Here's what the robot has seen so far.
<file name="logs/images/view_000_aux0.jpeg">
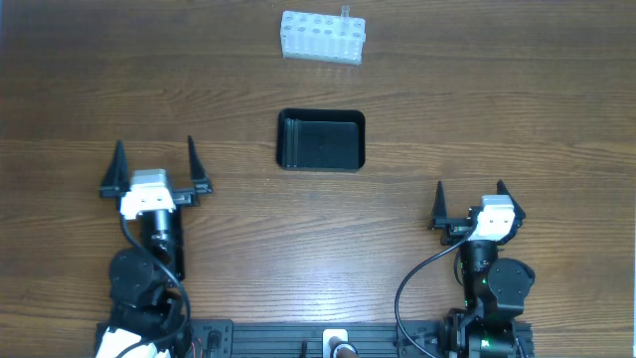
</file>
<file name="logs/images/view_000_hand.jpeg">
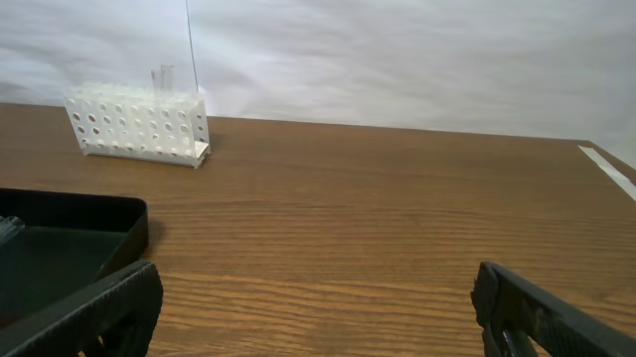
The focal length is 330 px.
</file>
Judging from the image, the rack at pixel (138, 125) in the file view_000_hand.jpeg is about 186 mm long.
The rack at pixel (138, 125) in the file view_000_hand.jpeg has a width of 99 mm.
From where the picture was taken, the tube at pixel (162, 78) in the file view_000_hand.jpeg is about 446 mm away.
